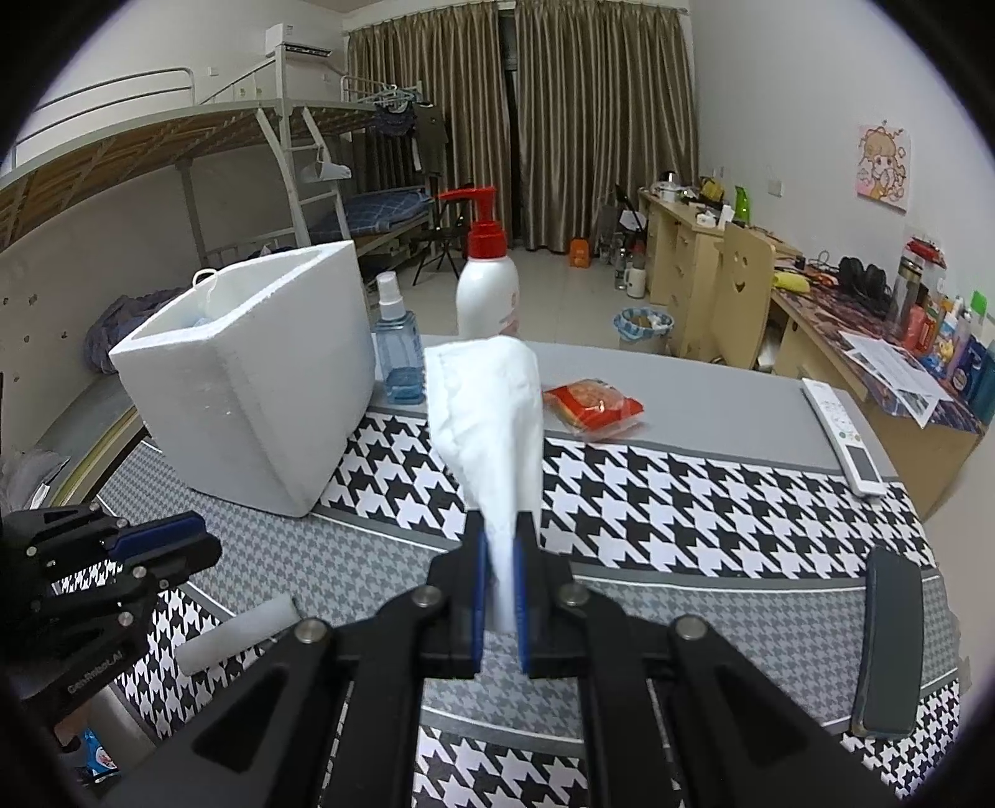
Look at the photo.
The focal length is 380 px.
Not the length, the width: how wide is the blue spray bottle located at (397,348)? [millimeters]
43 mm

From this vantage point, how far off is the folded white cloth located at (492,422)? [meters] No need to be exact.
0.12 m

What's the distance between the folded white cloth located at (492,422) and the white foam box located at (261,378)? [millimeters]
164 mm

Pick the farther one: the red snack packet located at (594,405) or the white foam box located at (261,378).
The red snack packet

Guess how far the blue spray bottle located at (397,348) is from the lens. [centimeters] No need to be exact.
34 cm

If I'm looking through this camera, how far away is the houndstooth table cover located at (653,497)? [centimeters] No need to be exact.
27 cm

